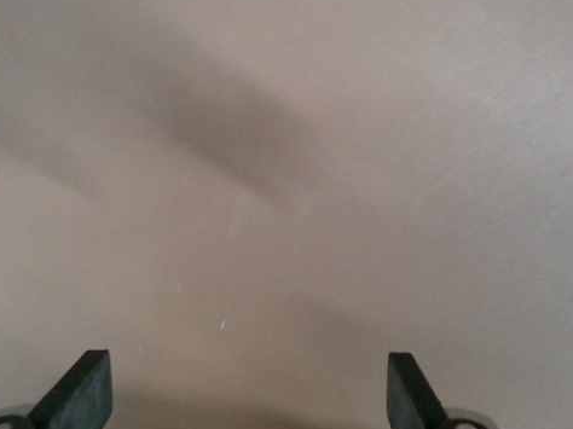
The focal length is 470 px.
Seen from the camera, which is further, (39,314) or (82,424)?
(39,314)

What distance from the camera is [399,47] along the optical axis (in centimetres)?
21.3

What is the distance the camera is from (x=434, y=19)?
0.21 metres

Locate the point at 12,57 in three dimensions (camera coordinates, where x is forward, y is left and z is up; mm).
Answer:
(220, 133, 76)

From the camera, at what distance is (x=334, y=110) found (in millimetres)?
227

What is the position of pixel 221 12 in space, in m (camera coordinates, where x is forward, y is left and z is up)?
(0.208, 0.029, 0.091)

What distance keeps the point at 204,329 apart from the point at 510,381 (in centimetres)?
19.6

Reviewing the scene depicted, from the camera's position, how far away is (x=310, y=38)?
21.2 centimetres

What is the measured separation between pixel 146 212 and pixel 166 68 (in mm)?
79

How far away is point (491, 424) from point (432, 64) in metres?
0.24

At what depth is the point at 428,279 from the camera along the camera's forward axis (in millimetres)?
269

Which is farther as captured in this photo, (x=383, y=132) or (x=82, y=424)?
(x=383, y=132)

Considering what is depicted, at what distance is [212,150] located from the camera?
239mm

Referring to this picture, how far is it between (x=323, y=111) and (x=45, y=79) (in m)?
0.14

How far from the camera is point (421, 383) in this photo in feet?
0.43

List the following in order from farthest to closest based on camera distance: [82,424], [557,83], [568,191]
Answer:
[568,191], [557,83], [82,424]

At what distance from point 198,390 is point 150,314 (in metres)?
0.07

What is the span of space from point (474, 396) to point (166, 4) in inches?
11.60

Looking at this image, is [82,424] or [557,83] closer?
[82,424]

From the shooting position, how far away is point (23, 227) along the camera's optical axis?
0.866 ft

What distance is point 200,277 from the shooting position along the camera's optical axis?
0.27 metres

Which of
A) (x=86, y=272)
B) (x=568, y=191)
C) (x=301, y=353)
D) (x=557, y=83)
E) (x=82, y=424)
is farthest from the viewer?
(x=301, y=353)

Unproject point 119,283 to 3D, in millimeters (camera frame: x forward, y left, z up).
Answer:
(278, 100, -41)
